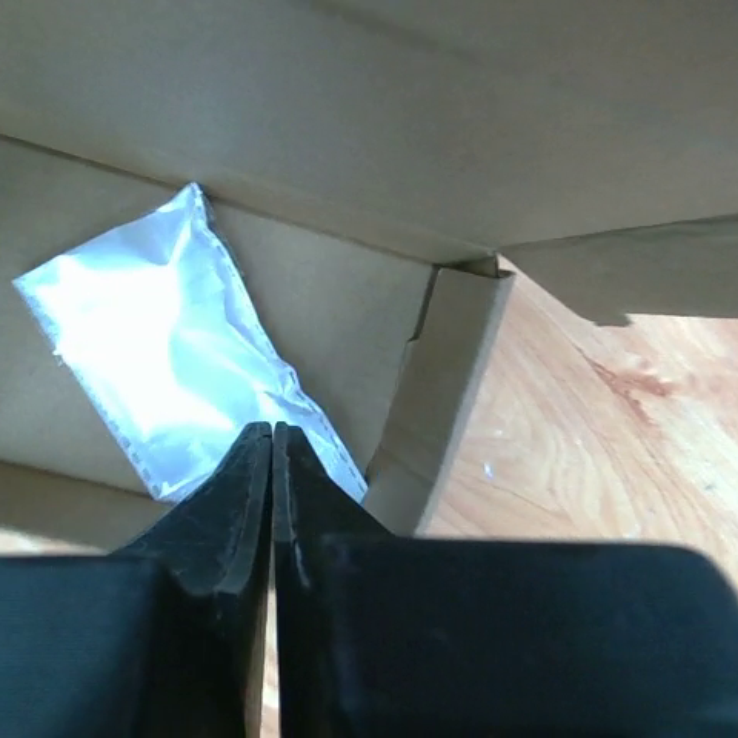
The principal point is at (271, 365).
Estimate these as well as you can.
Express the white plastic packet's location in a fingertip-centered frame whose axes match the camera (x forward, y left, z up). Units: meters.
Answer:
(0.006, 0.025, 0.033)
